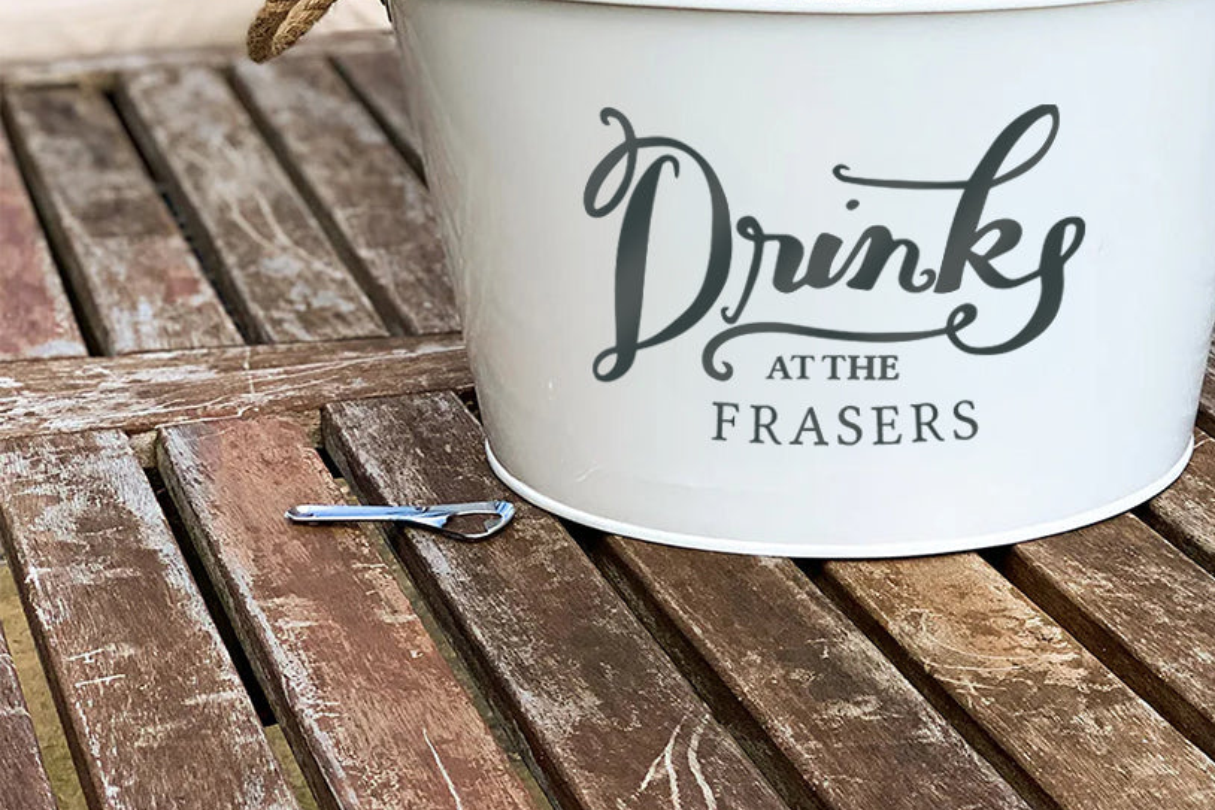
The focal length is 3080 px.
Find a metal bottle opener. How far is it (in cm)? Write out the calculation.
Position in the image: (411, 516)
Endpoints: (285, 513), (512, 518)
Size in pixels = √((512 - 285)² + (518 - 513)²) = 227 px
True size ≈ 9.9 cm
Depth = focal length · true size / size in pixels = 3080 · 9.9 / 227 = 134.3 cm
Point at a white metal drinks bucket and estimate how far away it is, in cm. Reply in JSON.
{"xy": [835, 240], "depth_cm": 125.8}
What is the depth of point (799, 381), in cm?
128.5
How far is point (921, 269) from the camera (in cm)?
126.2
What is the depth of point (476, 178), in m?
1.321
